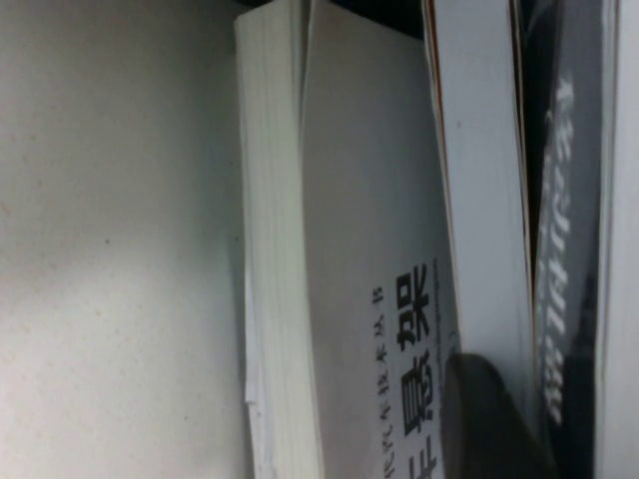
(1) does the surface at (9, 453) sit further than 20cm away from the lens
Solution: no
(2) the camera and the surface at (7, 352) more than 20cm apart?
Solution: no
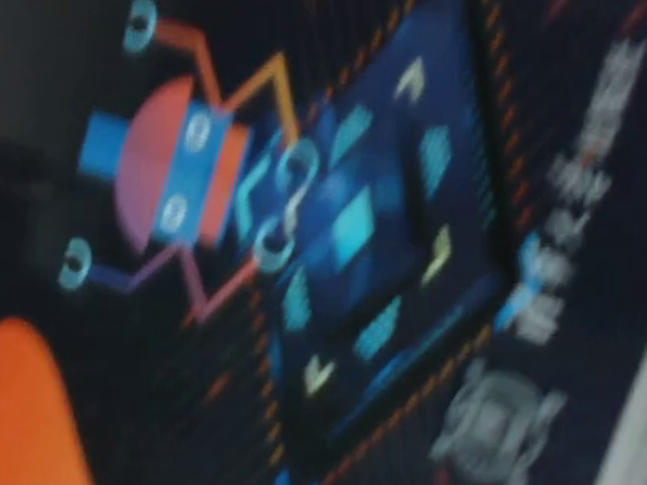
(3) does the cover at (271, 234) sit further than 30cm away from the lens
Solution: no
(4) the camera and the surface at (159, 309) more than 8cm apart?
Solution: yes
